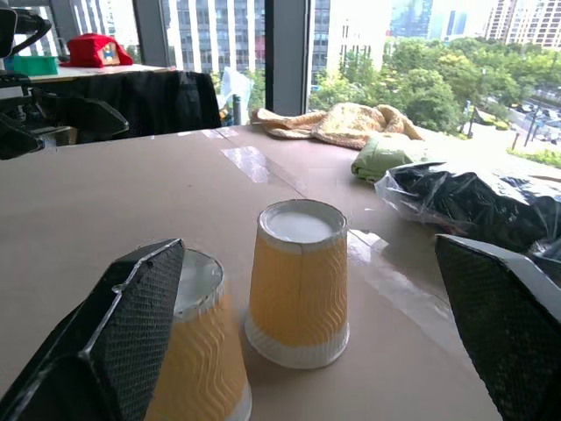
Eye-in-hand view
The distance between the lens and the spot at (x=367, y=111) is 638 mm.
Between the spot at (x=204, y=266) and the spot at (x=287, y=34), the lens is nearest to the spot at (x=204, y=266).
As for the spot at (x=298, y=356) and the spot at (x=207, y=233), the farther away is the spot at (x=207, y=233).
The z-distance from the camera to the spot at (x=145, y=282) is 76 mm.
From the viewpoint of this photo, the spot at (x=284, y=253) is 187 mm away.
